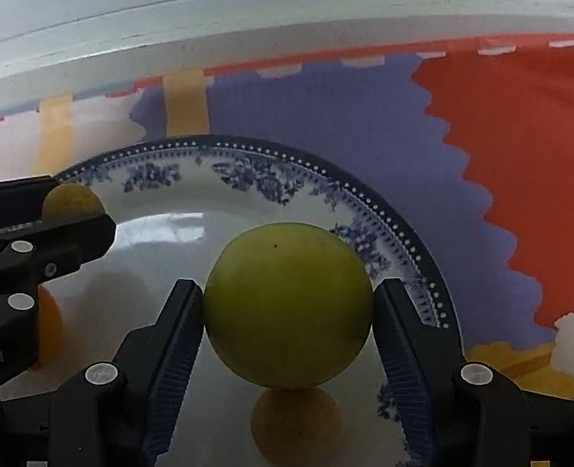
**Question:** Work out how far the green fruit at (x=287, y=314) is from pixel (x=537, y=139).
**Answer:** That's roughly 20 centimeters.

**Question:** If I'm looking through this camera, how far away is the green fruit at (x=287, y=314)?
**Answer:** Roughly 10 centimeters from the viewpoint.

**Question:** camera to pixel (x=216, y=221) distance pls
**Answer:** Approximately 20 centimeters.

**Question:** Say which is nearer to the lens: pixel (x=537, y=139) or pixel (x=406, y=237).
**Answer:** Pixel (x=406, y=237) is nearer.

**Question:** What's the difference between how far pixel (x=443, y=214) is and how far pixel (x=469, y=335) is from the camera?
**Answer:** Around 4 centimeters deeper.

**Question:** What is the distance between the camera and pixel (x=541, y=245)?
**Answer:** Close to 18 centimeters.

